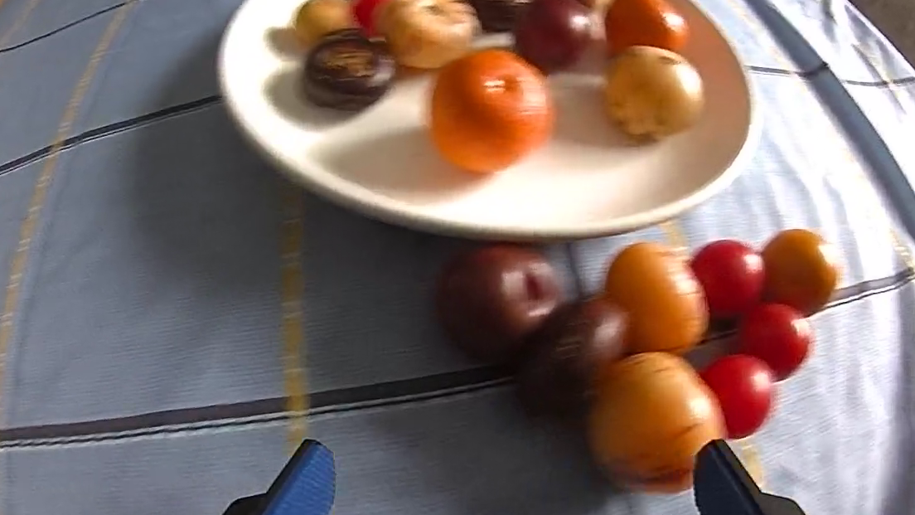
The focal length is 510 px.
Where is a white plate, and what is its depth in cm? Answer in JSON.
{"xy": [592, 183], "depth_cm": 20.6}
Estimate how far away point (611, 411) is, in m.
0.14
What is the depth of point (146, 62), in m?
0.23
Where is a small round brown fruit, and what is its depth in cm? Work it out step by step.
Pixel: (495, 292)
Edges: (455, 344), (530, 249)
Size in pixels = √((530 − 455)² + (344 − 249)²) = 121 px
Physical size ≈ 3.7 cm
Depth = focal length × physical size / size in pixels = 510 × 3.7 / 121 = 15.6 cm
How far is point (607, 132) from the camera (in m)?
0.22
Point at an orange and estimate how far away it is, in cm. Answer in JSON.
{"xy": [490, 109], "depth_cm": 16.7}
